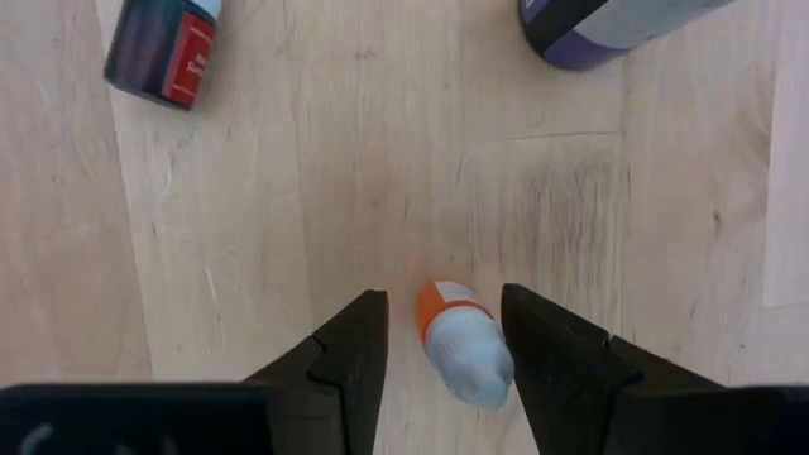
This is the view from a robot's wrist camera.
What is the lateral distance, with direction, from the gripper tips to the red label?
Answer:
left 6.0 cm
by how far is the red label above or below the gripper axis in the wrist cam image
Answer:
up 5.9 cm
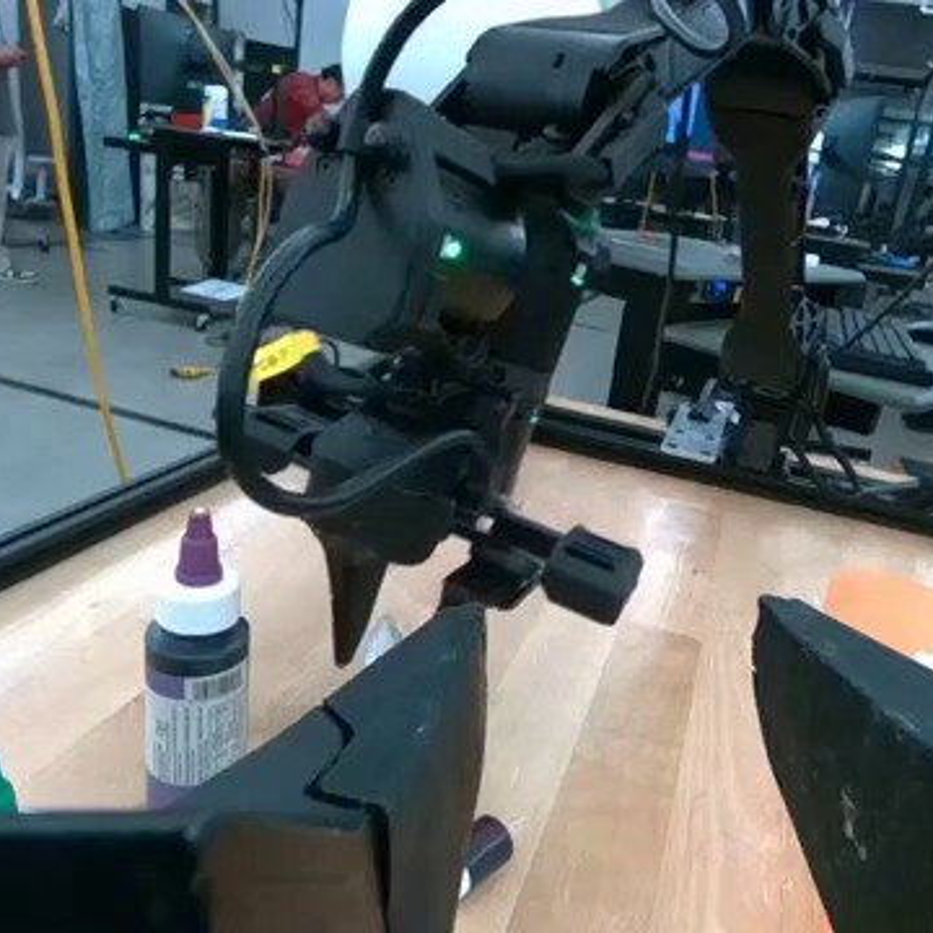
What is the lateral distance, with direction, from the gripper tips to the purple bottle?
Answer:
left 12.4 cm
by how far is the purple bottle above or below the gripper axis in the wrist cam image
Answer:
down 10.4 cm
